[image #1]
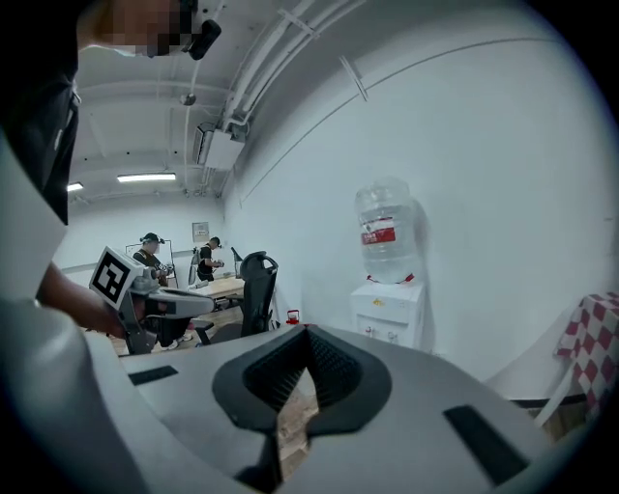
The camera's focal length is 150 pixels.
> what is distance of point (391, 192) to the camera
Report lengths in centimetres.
55.6 centimeters.
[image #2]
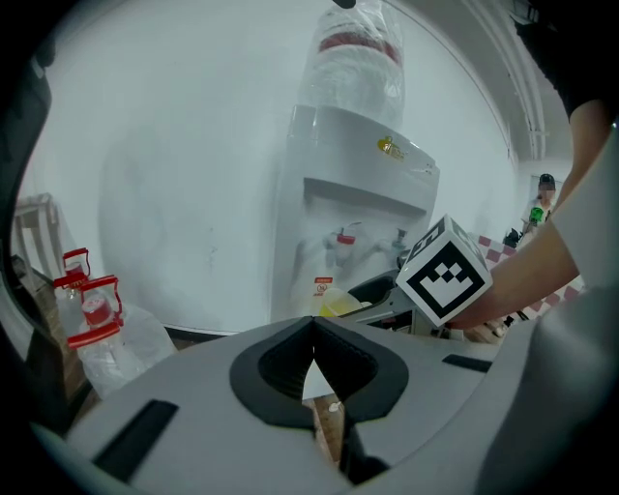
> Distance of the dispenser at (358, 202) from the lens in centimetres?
19.8 centimeters.
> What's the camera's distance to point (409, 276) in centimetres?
11.7 centimeters.
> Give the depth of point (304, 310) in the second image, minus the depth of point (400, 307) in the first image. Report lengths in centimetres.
-22.5 centimeters.
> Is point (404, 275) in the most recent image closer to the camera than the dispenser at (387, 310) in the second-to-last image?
Yes.
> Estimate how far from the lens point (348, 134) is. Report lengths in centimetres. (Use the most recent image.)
15.4 centimeters.
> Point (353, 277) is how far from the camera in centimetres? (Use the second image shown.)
27.3 centimeters.
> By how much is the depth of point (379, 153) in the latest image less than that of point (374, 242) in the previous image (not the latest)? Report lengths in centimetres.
42.9 centimeters.
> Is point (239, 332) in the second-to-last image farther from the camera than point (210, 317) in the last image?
Yes.
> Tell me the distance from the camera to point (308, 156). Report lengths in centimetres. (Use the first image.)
116.5 centimeters.
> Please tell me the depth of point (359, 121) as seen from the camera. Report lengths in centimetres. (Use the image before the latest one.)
77.5 centimeters.
